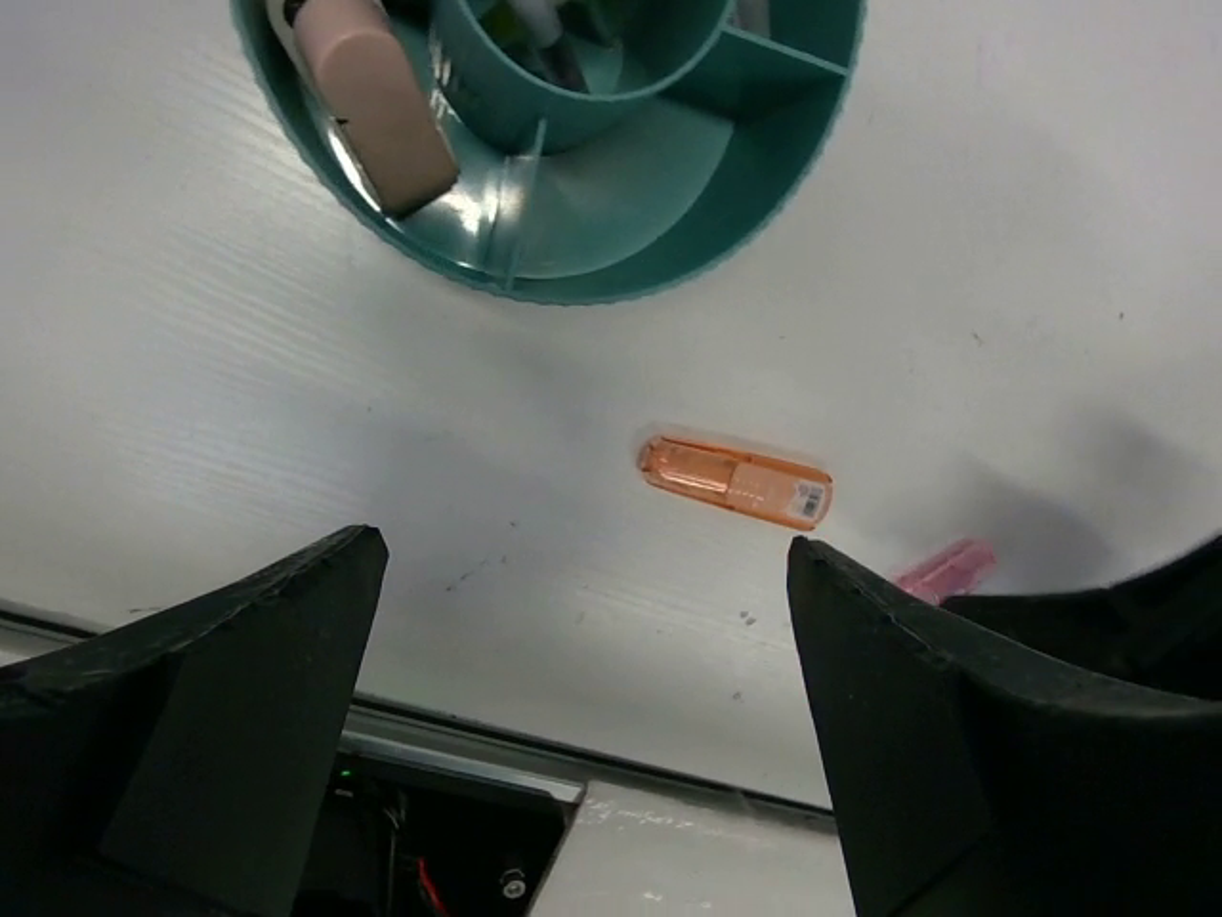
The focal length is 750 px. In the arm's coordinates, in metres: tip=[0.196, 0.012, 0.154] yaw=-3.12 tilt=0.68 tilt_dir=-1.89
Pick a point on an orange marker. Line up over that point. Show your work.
Orange marker: pixel (778, 491)
Spot straight below the gripper: (499, 416)
Error right in the image ≈ 0.112 m
Error up in the image ≈ -0.034 m
Image right, in the arm's axes = (cos(yaw), sin(yaw)) = (cos(-3.12), sin(-3.12)) = (-1.000, -0.022)
Image up, in the arm's axes = (-sin(yaw), cos(yaw)) = (0.022, -1.000)
Move = error right * image right + error up * image up = 0.112 * (-1.000, -0.022) + (-0.034) * (0.022, -1.000) = (-0.113, 0.032) m
New position = tip + move = (0.196, 0.012) + (-0.113, 0.032) = (0.083, 0.044) m
Distance to move = sqrt((-0.113)^2 + 0.032^2) = 0.117 m
Lined up before the move (within 0.02 m)? 0.117 >= 0.02, so no
